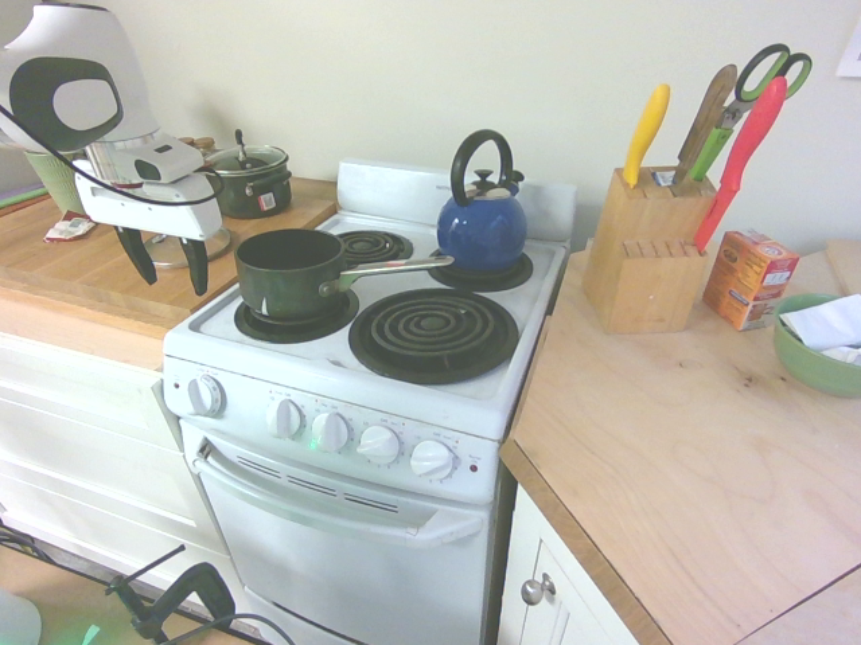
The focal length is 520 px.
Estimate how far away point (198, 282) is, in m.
0.708
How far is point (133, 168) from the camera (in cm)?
59.3
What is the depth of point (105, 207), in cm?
67.3
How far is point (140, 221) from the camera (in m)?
0.663
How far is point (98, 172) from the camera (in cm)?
60.4
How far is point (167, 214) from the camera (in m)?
0.639
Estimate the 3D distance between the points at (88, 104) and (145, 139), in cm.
8.9
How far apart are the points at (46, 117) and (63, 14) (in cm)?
11.5
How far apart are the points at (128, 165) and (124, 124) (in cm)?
4.5
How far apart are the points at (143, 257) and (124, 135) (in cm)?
19.4
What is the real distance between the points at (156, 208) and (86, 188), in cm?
11.0
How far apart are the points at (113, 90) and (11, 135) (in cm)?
10.4
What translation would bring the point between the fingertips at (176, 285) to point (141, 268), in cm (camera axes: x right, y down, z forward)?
-4.3, -2.4, -1.2
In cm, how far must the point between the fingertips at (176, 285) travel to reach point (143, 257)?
5.7
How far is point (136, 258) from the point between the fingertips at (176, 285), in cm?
6.2
